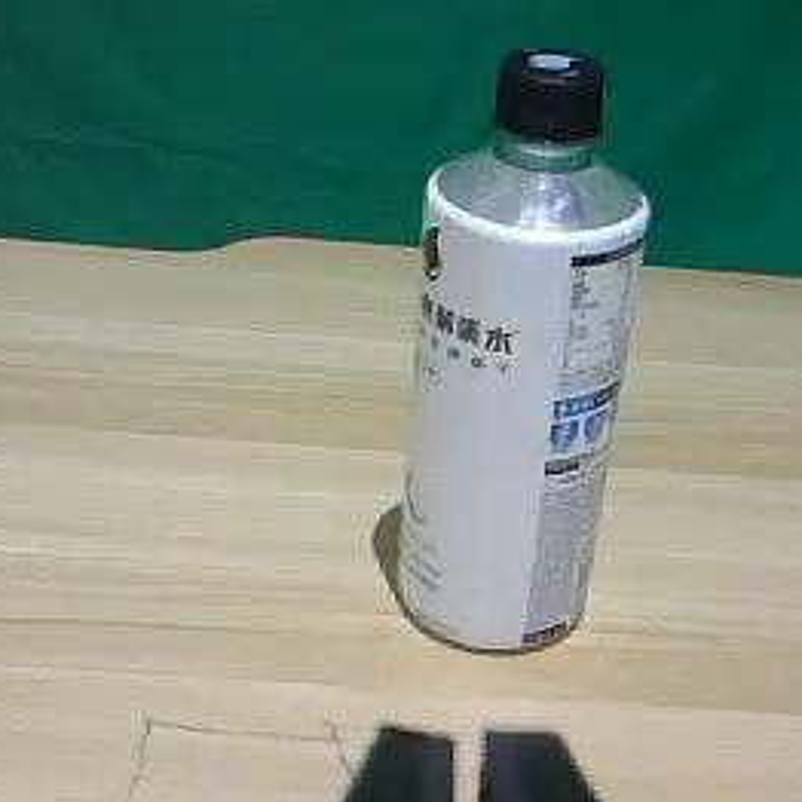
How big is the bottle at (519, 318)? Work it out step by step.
True size ≈ 19.2 cm
Opposite edges: (468, 647), (562, 48)
Size in the image = √((562 - 468)² + (647 - 48)²) = 606 px
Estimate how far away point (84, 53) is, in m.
0.69
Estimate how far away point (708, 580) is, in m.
0.54
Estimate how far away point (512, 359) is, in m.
0.43
